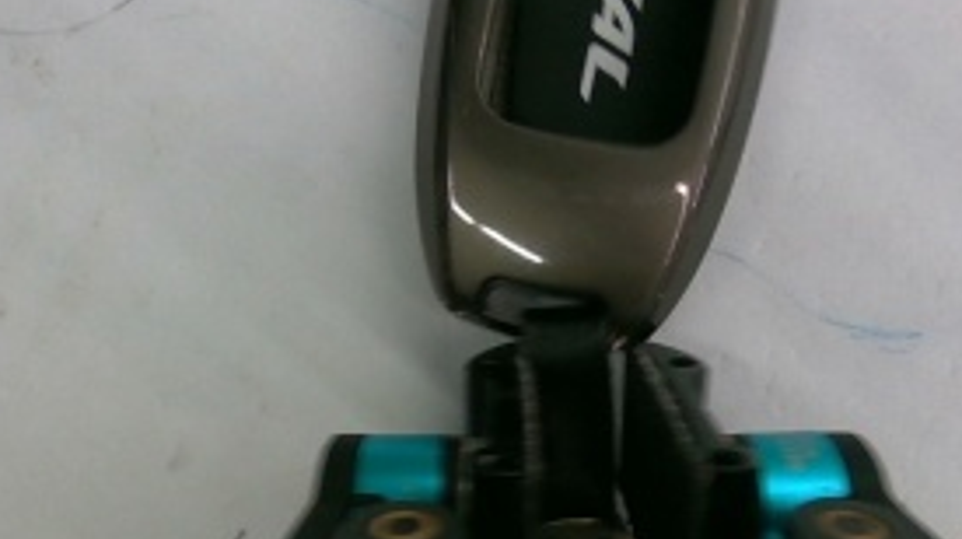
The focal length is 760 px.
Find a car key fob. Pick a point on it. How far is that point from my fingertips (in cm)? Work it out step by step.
Where the fingertips would meet: pixel (559, 421), depth ≈ 11.2 cm
Car key fob: pixel (592, 117), depth ≈ 8.0 cm
Forward = object depth − fingertip depth = 8.0 − 11.2 = -3.2 cm
Right of the fingertips ≈ 0.1 cm
Down from the fingertips ≈ -3.4 cm
Total distance = √(forward² + right² + down²) = √((-3.2)² + 0.1² + (-3.4)²) = 4.7 cm
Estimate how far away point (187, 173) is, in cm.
10.9
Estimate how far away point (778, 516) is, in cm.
7.4
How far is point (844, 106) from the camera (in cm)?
10.4
